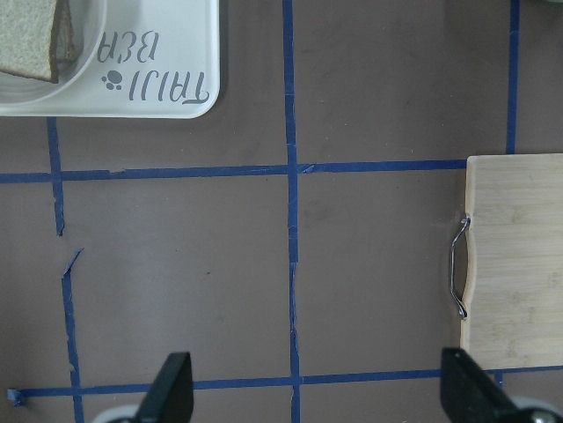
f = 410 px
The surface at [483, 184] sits 426 mm from the camera.
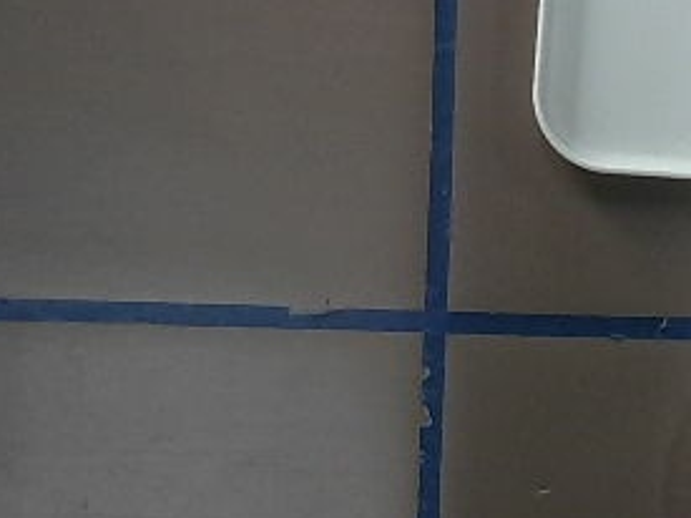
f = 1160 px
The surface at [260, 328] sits 516 mm from the camera.
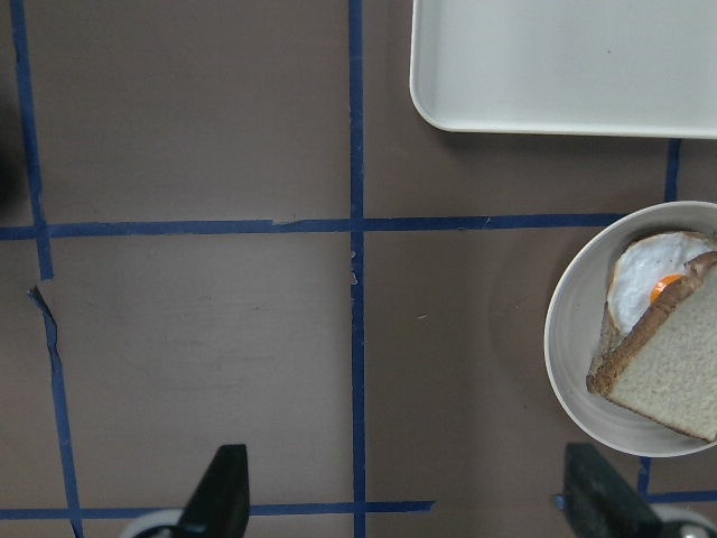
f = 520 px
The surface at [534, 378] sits 421 mm from the camera.
